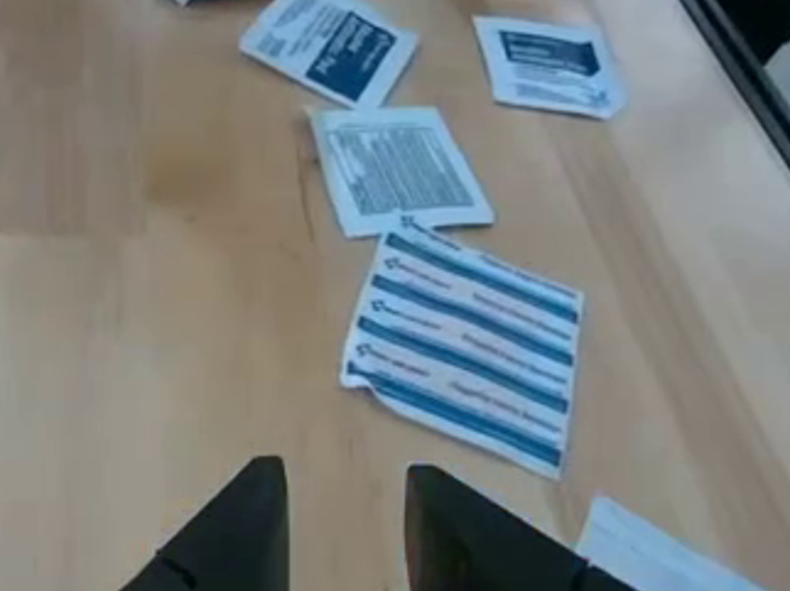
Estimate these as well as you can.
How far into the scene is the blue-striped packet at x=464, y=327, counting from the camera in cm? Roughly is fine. 21
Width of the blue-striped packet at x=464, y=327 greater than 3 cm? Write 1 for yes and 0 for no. 1
